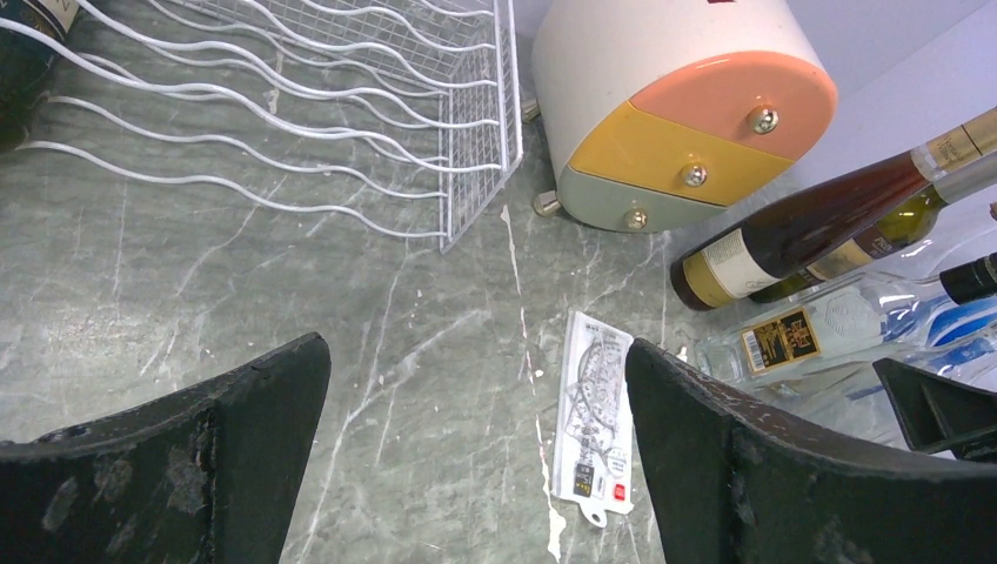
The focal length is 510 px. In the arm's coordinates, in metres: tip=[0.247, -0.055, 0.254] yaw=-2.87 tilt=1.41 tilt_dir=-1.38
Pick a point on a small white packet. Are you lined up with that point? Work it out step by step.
Small white packet: at (593, 449)
Spot straight below the gripper: (314, 464)
Offset right in the picture ≈ 0.232 m
Offset up in the picture ≈ 0.033 m
Picture right, in the arm's axes = (cos(yaw), sin(yaw)) = (cos(-2.87), sin(-2.87)) = (-0.963, -0.268)
Picture up, in the arm's axes = (-sin(yaw), cos(yaw)) = (0.268, -0.963)
Move = offset right × picture right + offset up × picture up = 0.232 × (-0.963, -0.268) + 0.033 × (0.268, -0.963) = (-0.215, -0.094) m
Target = tip + move = (0.247, -0.055) + (-0.215, -0.094) = (0.032, -0.149) m
Distance to move = √((-0.215)² + (-0.094)²) = 0.235 m
Lined up (within 0.02 m)? 0.235 ≥ 0.02, so no
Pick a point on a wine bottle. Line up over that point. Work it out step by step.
Wine bottle: at (777, 241)
Spot straight below the gripper: (314, 464)
Offset right in the picture ≈ 0.373 m
Offset up in the picture ≈ 0.222 m
Picture right, in the arm's axes = (cos(yaw), sin(yaw)) = (cos(-2.87), sin(-2.87)) = (-0.963, -0.268)
Picture up, in the arm's axes = (-sin(yaw), cos(yaw)) = (0.268, -0.963)
Move = offset right × picture right + offset up × picture up = 0.373 × (-0.963, -0.268) + 0.222 × (0.268, -0.963) = (-0.300, -0.314) m
Target = tip + move = (0.247, -0.055) + (-0.300, -0.314) = (-0.053, -0.369) m
Distance to move = √((-0.300)² + (-0.314)²) = 0.434 m
Lined up before moving (within 0.02 m)? 0.434 ≥ 0.02, so no
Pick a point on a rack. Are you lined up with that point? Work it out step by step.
Rack: at (423, 128)
Spot straight below the gripper: (314, 464)
Offset right in the picture ≈ 0.045 m
Offset up in the picture ≈ 0.323 m
Picture right, in the arm's axes = (cos(yaw), sin(yaw)) = (cos(-2.87), sin(-2.87)) = (-0.963, -0.268)
Picture up, in the arm's axes = (-sin(yaw), cos(yaw)) = (0.268, -0.963)
Move = offset right × picture right + offset up × picture up = 0.045 × (-0.963, -0.268) + 0.323 × (0.268, -0.963) = (0.043, -0.323) m
Target = tip + move = (0.247, -0.055) + (0.043, -0.323) = (0.290, -0.378) m
Distance to move = √(0.043² + (-0.323)²) = 0.326 m
Lined up (within 0.02 m)? 0.326 ≥ 0.02, so no
